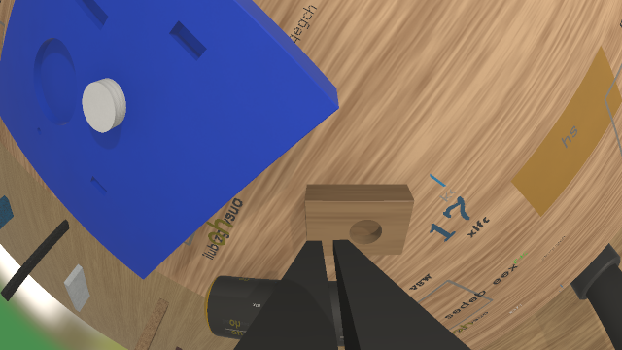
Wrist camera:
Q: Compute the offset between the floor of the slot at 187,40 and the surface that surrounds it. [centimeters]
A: Around 0.7 cm
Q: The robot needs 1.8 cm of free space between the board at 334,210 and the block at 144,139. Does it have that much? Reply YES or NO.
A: YES
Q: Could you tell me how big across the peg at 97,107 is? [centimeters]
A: Around 2.4 cm
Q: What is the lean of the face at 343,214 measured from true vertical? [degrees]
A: Around 90°
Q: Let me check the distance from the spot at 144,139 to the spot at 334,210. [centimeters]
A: Around 10.5 cm
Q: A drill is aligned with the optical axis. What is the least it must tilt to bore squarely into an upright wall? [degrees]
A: Around 61°
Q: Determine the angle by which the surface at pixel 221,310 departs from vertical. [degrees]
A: Around 39°
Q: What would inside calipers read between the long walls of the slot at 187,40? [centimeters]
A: Around 0.7 cm
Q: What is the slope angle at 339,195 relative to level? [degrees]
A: Around 90°
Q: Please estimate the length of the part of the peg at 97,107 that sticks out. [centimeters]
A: Around 0.8 cm
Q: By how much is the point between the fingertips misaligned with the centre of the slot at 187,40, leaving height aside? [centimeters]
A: Around 10.4 cm
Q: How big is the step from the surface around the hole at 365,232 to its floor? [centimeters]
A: Around 0.8 cm
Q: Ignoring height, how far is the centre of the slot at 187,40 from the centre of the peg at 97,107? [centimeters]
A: Around 5.3 cm
